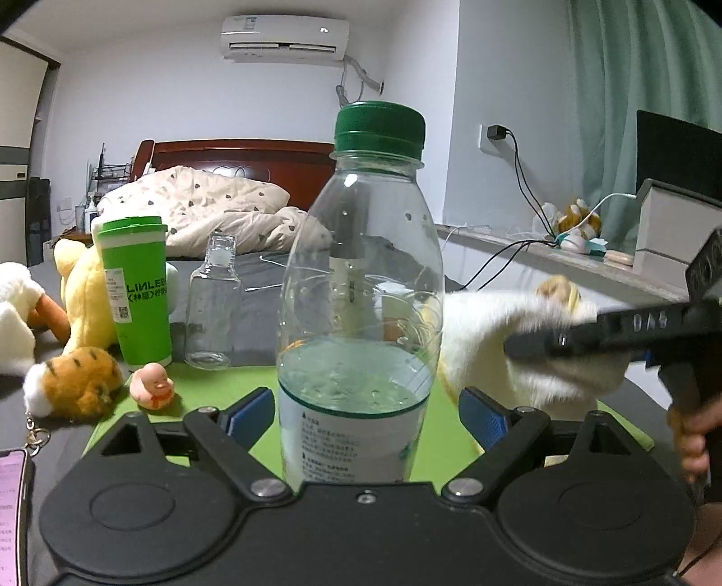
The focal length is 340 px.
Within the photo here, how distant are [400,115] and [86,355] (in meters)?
0.35

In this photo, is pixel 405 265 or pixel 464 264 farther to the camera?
pixel 464 264

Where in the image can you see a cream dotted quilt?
[198,211]

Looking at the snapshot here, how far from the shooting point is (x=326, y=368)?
107mm

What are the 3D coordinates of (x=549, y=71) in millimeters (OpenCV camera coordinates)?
(746, -985, 971)

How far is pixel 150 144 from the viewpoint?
1672 millimetres

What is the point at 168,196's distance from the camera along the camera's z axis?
1088 mm

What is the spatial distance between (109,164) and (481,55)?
236.1 cm

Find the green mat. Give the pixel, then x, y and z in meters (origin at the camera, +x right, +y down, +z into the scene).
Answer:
[208, 383], at (-0.178, 0.082, 0.335)

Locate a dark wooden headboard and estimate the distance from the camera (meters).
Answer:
[243,155], 1.866 meters

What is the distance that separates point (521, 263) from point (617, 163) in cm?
79.4

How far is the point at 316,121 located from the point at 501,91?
1.37 m

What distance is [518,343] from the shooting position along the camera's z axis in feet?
0.66

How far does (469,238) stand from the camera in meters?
0.92

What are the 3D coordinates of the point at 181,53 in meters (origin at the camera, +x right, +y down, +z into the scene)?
(-1.322, -1.800, 1.551)

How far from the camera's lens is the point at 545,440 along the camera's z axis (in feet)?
0.27

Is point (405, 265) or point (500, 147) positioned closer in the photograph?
point (405, 265)

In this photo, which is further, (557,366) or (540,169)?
(540,169)

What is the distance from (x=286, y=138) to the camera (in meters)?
1.96

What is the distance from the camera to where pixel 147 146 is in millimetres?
1666
